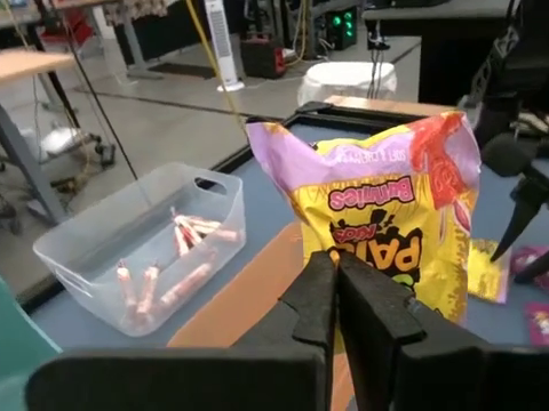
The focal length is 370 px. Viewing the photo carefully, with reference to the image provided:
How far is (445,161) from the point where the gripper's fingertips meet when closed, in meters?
0.049

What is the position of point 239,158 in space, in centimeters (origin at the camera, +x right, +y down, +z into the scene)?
(-5.9, -8.3, 65.3)

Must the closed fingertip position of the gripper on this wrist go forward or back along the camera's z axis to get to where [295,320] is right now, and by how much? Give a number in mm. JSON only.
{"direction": "back", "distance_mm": 43}

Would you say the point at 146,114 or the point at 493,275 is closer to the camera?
the point at 493,275

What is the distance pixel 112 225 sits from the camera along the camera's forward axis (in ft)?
1.515

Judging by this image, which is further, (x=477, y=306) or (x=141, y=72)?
(x=141, y=72)

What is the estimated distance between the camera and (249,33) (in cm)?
419.9

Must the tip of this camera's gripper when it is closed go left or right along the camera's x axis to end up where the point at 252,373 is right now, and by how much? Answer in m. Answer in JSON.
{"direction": "left", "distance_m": 0.019}

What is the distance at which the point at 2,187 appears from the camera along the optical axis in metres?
2.542

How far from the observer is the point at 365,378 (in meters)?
0.075

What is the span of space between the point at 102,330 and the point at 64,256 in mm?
93

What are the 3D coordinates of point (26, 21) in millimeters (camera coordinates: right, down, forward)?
(-1513, -1132, 2356)

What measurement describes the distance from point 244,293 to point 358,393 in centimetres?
25.9

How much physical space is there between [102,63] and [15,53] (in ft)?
10.279

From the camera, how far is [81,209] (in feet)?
7.835

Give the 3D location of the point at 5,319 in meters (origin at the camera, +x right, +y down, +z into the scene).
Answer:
(-0.223, 0.095, 0.318)

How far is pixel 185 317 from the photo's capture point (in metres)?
0.383

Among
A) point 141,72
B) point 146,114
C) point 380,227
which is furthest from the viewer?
point 141,72

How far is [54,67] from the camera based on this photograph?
1.628 m

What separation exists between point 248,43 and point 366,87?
2800 millimetres

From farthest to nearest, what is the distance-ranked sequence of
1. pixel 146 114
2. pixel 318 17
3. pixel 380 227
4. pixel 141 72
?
pixel 141 72
pixel 318 17
pixel 146 114
pixel 380 227

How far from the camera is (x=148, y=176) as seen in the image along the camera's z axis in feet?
1.572

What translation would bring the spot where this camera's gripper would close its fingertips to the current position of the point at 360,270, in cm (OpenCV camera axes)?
(0.4, -0.4, -2.0)

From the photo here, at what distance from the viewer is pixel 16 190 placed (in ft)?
8.300

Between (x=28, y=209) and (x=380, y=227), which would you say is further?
(x=28, y=209)

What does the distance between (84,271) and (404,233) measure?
1.406 ft
